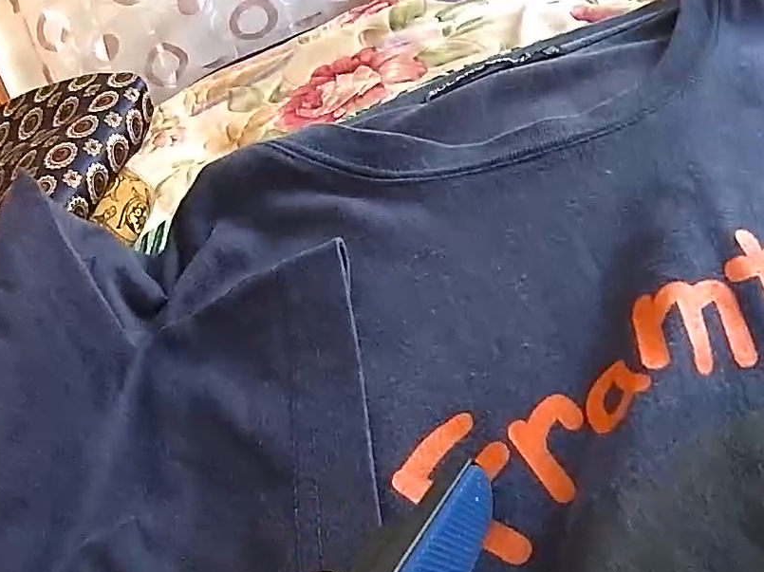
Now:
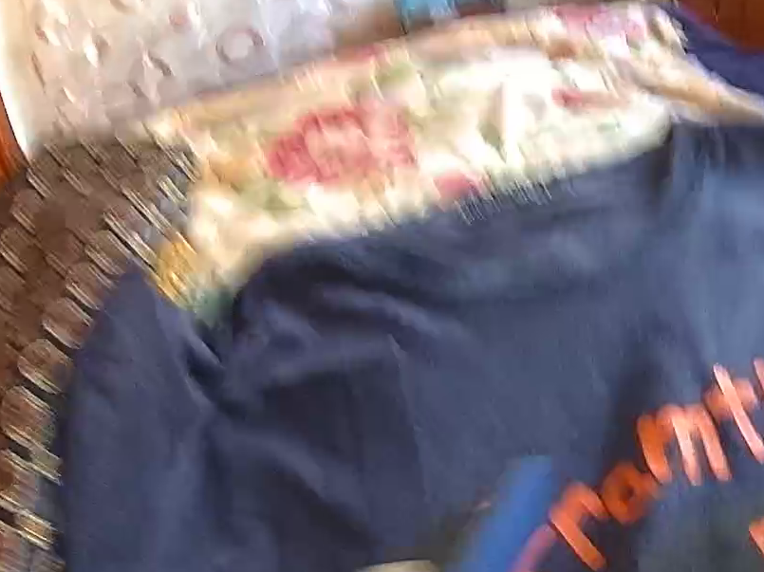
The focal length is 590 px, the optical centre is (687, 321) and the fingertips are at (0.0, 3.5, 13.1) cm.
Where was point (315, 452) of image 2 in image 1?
[247, 377]
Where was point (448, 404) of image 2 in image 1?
[404, 305]
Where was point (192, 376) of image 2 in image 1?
[130, 309]
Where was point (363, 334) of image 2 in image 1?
[315, 238]
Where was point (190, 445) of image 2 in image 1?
[129, 386]
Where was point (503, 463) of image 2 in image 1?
[456, 368]
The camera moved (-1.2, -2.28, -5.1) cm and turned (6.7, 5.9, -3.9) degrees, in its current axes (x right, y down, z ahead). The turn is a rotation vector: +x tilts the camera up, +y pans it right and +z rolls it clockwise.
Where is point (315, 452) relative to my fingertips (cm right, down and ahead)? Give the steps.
Match in image 1: (247, 377)
Lens distortion: too large to triangulate
Estimated depth ≈ 16.3 cm
Right of the camera ≈ -12.3 cm
Down from the camera ≈ 4.3 cm
Offset = (right, down, depth) − fingertips = (-12.3, 4.3, 16.3) − (0.0, 3.5, 13.1) = (-12.3, 0.8, 3.2) cm
Between the fingers? no
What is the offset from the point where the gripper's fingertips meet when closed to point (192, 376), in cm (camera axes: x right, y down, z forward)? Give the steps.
Match in image 1: (130, 309)
Lens distortion: too large to triangulate
Estimated depth ≈ 16.8 cm
Right of the camera ≈ -19.3 cm
Down from the camera ≈ 2.1 cm
Offset = (right, down, depth) − fingertips = (-19.3, 2.1, 16.8) − (0.0, 3.5, 13.1) = (-19.3, -1.4, 3.7) cm
Between the fingers? no
